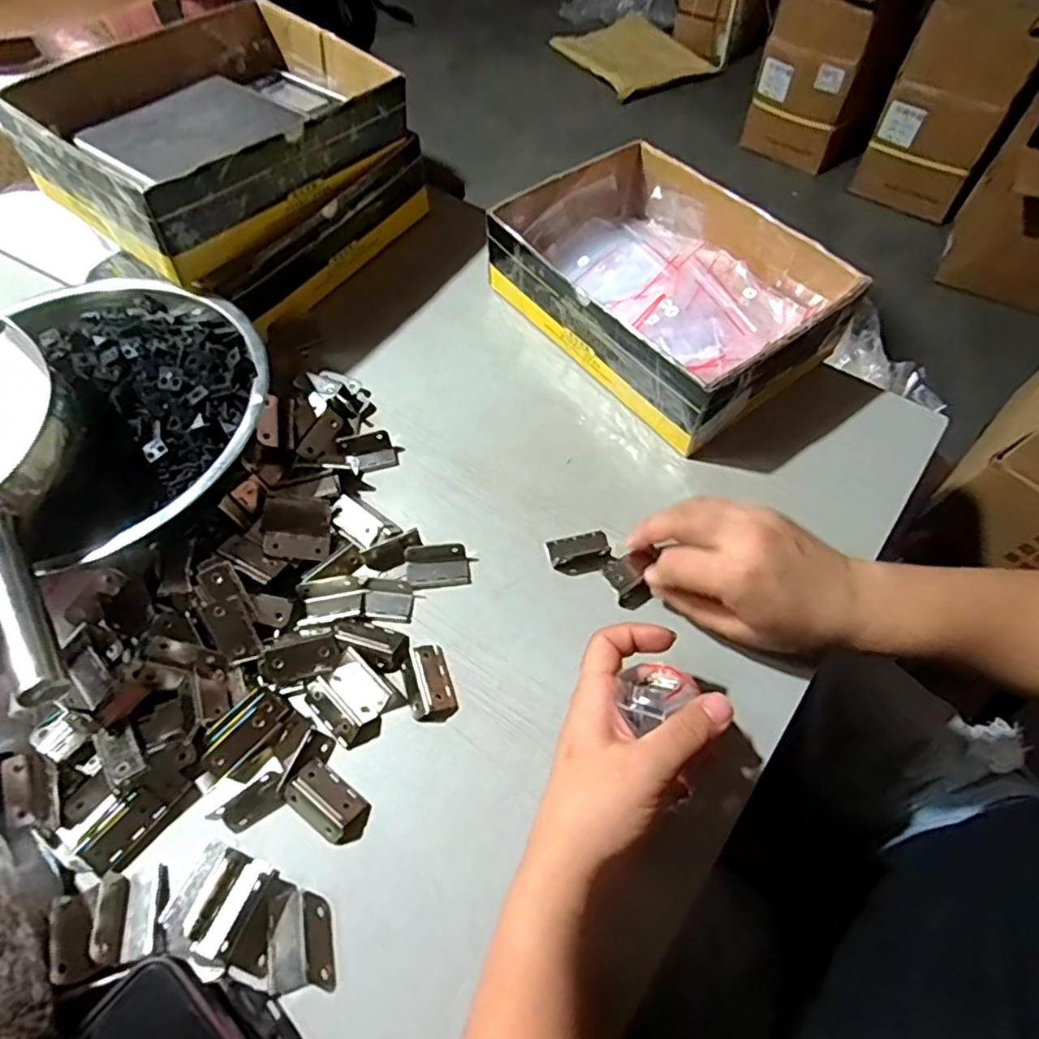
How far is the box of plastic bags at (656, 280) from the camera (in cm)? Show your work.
Edges: (554, 176), (791, 383)
Real span ≈ 26.0 cm
Span in the image = √((791 − 554)² + (383 − 176)²) = 315 px
Focal length ≈ 620 px
Distance from the camera = focal length × real span ÷ span in the image = 620 × 26.0 ÷ 315 = 51.2 cm
